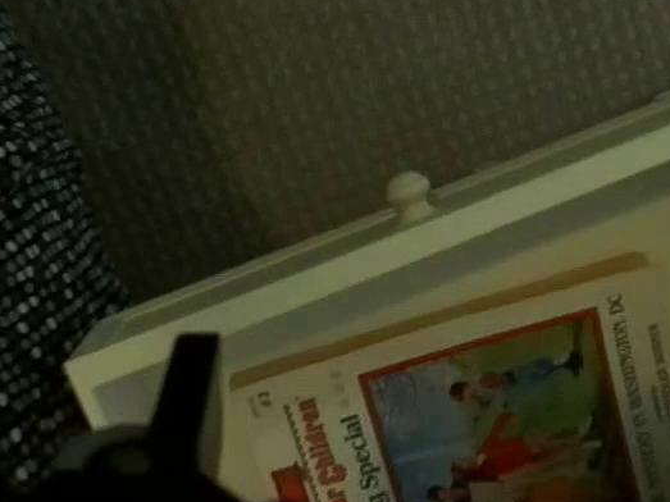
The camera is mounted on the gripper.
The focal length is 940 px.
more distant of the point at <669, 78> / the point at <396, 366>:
point at <669, 78>
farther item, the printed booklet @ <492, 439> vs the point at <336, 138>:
point at <336, 138>
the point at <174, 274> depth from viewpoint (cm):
99.1
